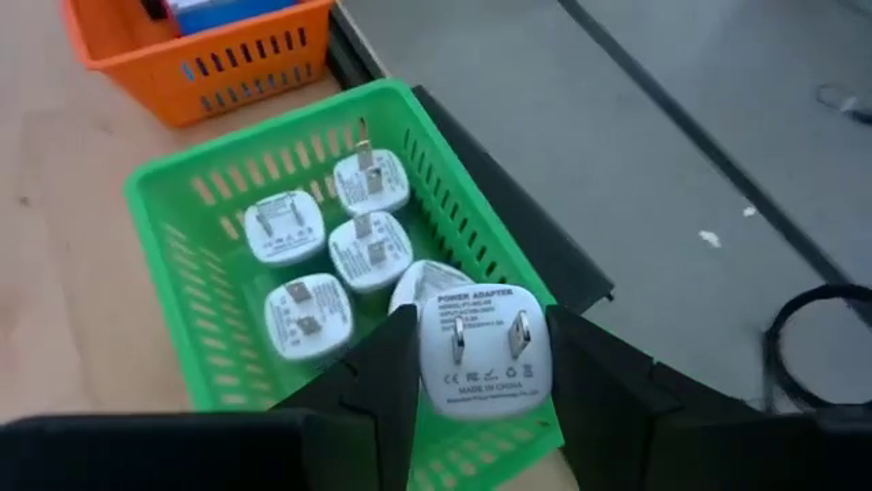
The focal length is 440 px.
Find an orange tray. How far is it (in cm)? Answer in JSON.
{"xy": [192, 75], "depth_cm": 21.0}
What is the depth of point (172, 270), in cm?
14.7
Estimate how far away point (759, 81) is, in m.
1.504
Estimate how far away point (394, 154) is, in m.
0.192
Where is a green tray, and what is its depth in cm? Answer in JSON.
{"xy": [188, 191], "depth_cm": 17.0}
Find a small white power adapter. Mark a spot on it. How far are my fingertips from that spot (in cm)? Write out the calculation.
Where the fingertips would meet: at (480, 322), depth ≈ 10.9 cm
Small white power adapter: at (483, 328), depth ≈ 9.4 cm
Forward = object depth − fingertip depth = 9.4 − 10.9 = -1.5 cm
Right of the fingertips ≈ -0.1 cm
Down from the fingertips ≈ -0.1 cm
Total distance = √(forward² + right² + down²) = √((-1.5)² + (-0.1)² + (-0.1)²) = 1.5 cm
